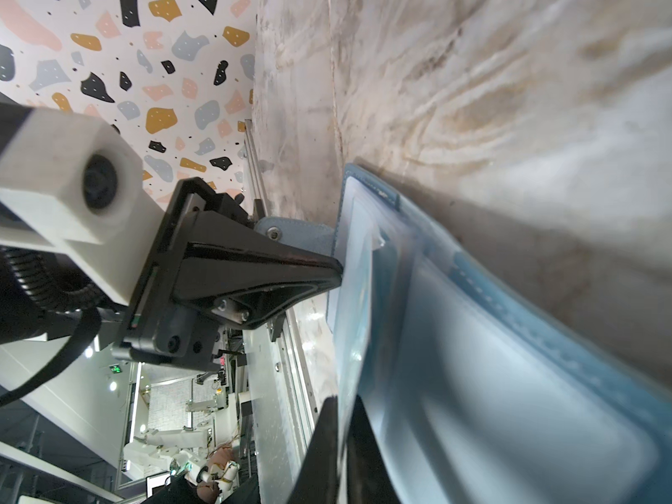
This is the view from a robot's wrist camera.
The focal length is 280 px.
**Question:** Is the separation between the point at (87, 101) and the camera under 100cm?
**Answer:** Yes

